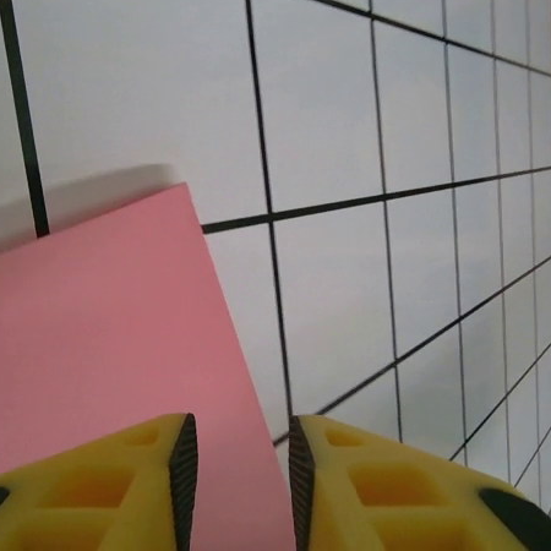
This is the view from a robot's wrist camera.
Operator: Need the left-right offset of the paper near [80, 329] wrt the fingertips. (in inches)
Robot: 2.0 in to the left, approximately.
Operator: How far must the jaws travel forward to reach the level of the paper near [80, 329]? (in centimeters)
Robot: Close to 5.6 cm.
